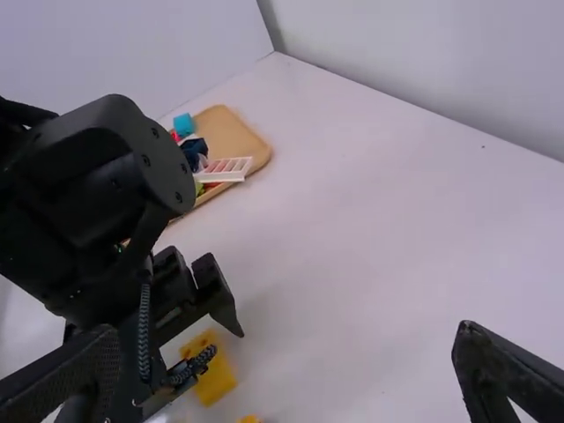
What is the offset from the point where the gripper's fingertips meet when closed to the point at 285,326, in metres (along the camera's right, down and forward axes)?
(0.002, 0.065, 0.216)

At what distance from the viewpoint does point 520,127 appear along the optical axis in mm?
379

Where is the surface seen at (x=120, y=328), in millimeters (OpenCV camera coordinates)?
(-106, 73, 223)

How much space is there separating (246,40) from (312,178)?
496 millimetres

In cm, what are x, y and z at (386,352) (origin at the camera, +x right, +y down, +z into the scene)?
(8.0, 10.5, 26.6)

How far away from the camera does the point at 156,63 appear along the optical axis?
2.322 feet

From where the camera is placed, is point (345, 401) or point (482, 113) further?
point (482, 113)

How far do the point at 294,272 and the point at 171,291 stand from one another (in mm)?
143

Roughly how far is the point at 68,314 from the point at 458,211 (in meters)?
0.333

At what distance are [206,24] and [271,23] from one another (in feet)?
0.530

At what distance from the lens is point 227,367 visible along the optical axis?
300 mm

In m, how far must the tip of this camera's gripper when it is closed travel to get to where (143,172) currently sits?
0.110

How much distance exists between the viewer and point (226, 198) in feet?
1.561

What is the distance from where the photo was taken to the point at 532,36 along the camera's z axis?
0.316m

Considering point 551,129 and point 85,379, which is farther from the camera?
point 551,129

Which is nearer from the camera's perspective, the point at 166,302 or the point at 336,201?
the point at 166,302

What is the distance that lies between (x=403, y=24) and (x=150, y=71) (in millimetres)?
506

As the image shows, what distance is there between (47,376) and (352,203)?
34.8cm

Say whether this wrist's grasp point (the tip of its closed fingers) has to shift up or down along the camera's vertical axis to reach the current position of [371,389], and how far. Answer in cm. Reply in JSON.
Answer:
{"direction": "down", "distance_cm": 9.2}

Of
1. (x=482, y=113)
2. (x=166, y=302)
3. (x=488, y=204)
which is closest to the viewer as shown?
(x=166, y=302)

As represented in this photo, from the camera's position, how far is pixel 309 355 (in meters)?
0.285

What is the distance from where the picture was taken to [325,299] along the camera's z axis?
0.317 meters

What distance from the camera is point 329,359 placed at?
0.910ft

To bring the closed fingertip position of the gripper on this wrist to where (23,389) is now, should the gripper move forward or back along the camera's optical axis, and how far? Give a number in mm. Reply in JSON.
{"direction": "back", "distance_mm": 33}

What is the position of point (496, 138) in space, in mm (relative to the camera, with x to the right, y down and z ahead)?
(240, -86, 385)

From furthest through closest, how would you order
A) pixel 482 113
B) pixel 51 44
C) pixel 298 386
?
1. pixel 51 44
2. pixel 482 113
3. pixel 298 386

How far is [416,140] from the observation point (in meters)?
0.426
